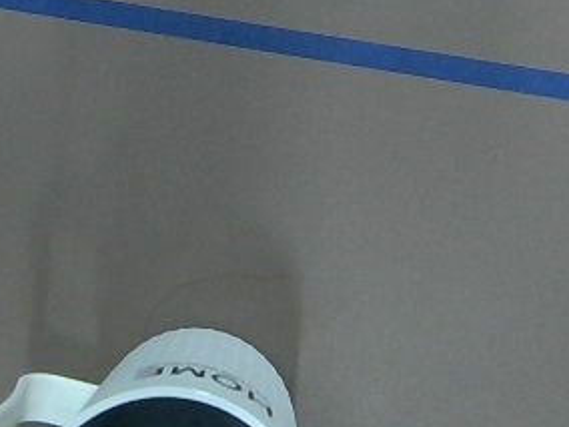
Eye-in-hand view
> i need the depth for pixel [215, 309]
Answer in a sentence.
It's about 366 millimetres away.
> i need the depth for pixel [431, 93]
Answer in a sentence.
It's about 359 millimetres away.
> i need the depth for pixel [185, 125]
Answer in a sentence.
It's about 359 millimetres away.
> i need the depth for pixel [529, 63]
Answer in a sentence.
It's about 358 millimetres away.
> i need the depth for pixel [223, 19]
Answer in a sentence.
It's about 356 millimetres away.
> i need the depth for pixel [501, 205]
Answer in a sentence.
It's about 362 millimetres away.
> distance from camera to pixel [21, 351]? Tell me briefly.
367 millimetres from the camera.
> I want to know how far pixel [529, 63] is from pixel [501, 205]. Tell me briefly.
Around 56 millimetres, point to point.
